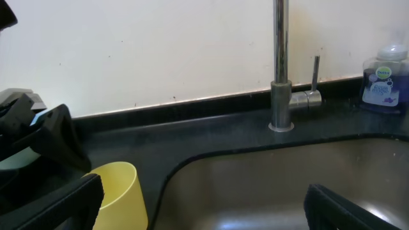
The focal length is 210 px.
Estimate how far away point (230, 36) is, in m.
0.451
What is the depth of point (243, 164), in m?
0.378
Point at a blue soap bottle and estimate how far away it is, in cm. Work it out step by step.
Pixel: (383, 77)
Endpoints: (384, 47), (384, 112)
Span in pixels = 112 - 47 = 65 px
True span ≈ 12.8 cm
Depth = focal length · true span / span in pixels = 210 · 12.8 / 65 = 41.4 cm
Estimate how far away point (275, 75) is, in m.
0.379
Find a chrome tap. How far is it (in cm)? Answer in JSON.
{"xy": [279, 64], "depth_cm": 36.4}
